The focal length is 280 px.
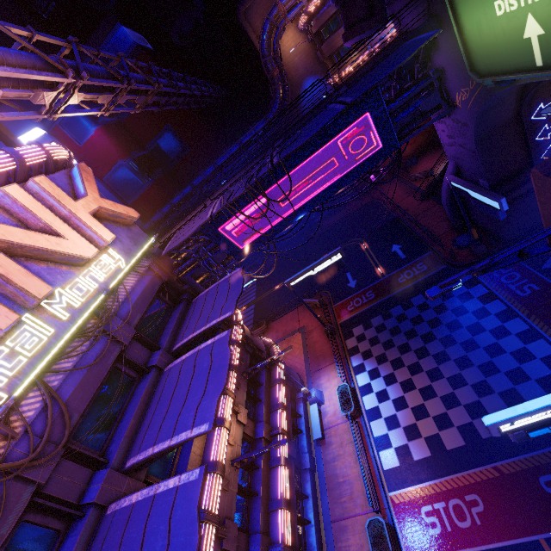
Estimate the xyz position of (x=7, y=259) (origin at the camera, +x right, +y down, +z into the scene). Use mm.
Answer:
(-7902, -469, 8117)

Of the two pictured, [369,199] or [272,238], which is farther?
[369,199]

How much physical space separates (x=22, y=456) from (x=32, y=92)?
42.1 ft

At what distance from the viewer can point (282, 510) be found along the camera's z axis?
12.9m

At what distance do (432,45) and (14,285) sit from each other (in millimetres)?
22122

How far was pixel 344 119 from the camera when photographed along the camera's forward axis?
1619 cm

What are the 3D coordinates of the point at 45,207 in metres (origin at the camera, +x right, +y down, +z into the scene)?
(-8.41, -2.47, 10.06)

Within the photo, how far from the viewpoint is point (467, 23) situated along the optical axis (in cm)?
1156

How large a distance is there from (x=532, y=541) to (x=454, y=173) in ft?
71.8

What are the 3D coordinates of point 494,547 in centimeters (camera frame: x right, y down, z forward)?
(912, 1131, 1147)

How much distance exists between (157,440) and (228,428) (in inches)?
178

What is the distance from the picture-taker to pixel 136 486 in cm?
916

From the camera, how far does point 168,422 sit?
30.1ft

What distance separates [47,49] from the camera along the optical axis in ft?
166

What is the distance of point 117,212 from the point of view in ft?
43.2

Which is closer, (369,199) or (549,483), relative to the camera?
(549,483)

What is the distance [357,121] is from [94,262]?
15.9 meters

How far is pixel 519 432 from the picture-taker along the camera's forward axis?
8594 millimetres

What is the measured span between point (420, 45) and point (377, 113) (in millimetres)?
5134

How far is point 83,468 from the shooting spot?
873 cm

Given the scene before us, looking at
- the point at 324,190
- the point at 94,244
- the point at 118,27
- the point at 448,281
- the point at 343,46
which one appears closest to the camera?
the point at 448,281

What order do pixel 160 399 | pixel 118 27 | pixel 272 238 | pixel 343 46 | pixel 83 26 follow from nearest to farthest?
pixel 160 399
pixel 272 238
pixel 343 46
pixel 118 27
pixel 83 26
